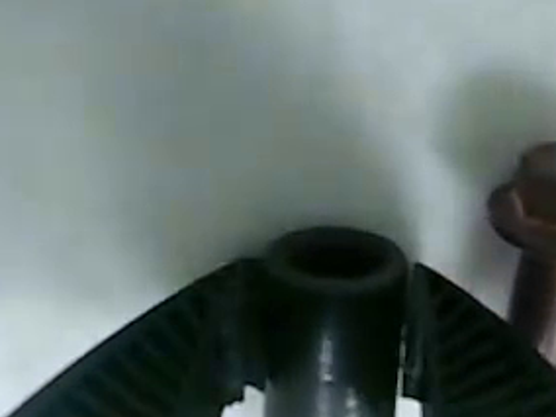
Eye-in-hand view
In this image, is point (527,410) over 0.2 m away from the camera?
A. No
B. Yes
A. No

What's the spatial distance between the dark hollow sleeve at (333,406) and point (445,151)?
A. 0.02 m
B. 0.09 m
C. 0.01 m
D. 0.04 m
D. 0.04 m

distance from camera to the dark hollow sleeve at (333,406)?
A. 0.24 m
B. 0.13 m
B. 0.13 m

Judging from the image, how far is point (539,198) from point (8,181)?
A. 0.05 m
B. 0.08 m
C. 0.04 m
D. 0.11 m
B. 0.08 m

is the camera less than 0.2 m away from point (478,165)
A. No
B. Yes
B. Yes

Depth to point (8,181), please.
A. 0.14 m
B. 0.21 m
A. 0.14 m

